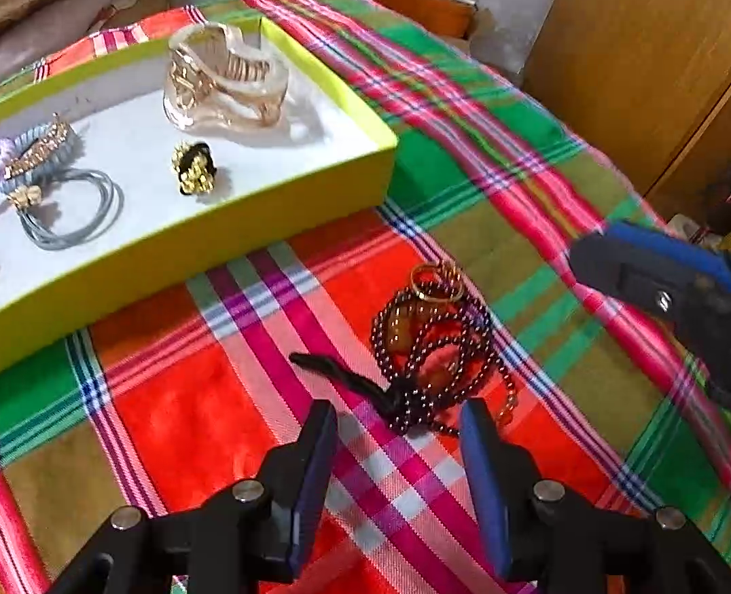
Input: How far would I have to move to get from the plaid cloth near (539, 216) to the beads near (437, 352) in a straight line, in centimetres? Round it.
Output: About 10 centimetres, straight-line.
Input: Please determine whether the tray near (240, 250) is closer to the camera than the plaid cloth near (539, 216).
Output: yep
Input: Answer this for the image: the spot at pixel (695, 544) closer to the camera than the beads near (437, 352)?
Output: yep
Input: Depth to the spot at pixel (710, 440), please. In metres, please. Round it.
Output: That's 0.14 metres.
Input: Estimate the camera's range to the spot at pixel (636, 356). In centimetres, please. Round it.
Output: That's 16 centimetres.
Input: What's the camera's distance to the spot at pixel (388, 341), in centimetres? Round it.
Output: Around 14 centimetres.
